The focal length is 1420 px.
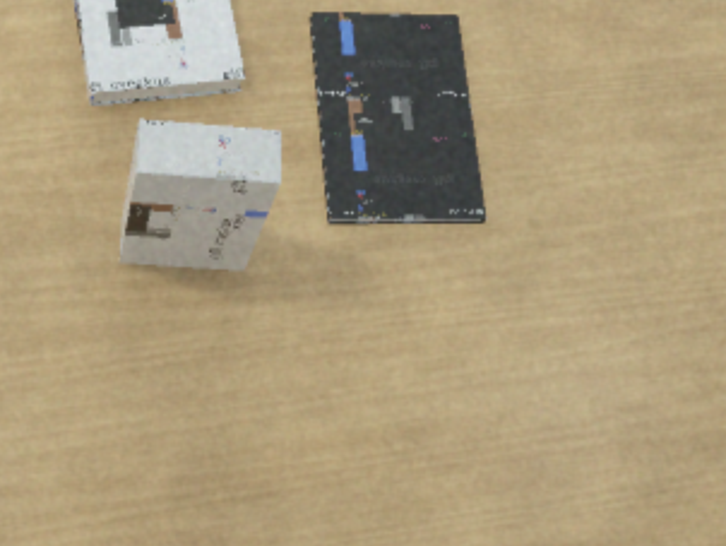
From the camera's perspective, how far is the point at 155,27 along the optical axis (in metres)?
1.09

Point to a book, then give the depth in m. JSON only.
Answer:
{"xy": [395, 119], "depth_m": 1.127}

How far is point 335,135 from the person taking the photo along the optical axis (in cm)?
111.0

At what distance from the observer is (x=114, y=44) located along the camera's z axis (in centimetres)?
107.9

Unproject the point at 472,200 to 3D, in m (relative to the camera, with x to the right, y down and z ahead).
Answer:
(0.085, -0.057, 1.117)

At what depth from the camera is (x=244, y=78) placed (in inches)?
43.09

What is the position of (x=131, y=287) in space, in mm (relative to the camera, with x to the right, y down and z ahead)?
(-170, 11, 1041)

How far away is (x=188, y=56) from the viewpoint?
109.0 centimetres

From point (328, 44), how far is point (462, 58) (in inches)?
4.42

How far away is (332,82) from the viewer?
112.5 centimetres

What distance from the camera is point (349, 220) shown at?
108.9cm

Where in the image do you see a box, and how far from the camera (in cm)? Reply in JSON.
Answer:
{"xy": [198, 193], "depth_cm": 92.6}

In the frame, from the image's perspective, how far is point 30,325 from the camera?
3.330ft
